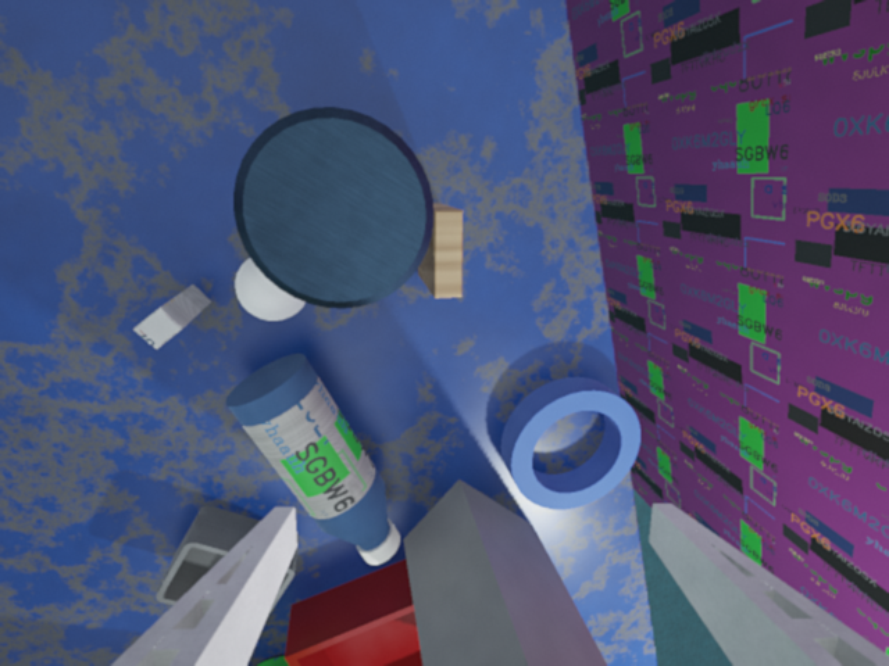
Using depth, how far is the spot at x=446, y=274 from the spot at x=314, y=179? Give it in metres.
0.091 m

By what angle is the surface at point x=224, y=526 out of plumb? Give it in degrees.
0°

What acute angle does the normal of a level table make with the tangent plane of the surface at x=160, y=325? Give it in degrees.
90°

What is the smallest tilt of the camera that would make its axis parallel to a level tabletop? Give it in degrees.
67°

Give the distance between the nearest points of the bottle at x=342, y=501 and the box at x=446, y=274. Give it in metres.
0.086 m

